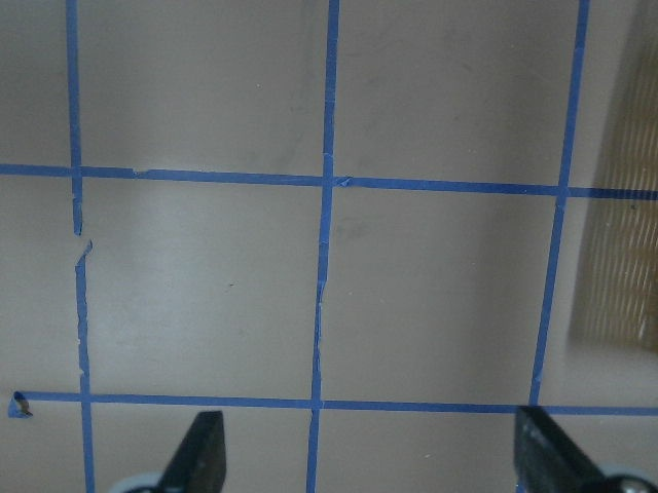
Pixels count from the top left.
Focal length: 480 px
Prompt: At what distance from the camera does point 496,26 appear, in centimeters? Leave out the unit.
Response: 45.0

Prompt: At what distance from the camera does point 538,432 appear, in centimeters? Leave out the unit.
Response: 12.8

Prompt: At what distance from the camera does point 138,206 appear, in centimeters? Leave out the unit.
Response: 47.1

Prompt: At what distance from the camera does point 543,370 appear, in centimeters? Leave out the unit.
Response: 51.5

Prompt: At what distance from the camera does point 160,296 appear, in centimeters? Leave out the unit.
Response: 48.8

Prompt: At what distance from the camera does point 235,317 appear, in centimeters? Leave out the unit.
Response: 49.4

